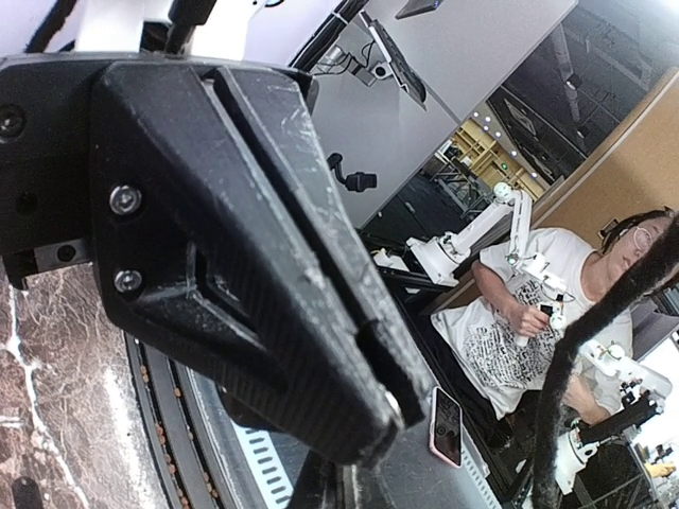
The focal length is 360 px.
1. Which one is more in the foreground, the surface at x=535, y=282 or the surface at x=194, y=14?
The surface at x=194, y=14
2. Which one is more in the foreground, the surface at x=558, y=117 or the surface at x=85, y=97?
The surface at x=85, y=97
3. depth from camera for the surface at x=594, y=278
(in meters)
0.712 meters
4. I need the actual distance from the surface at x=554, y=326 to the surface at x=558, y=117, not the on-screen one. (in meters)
4.969 meters
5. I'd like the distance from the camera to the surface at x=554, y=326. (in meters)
0.745 meters
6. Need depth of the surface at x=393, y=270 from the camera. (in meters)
0.808 meters
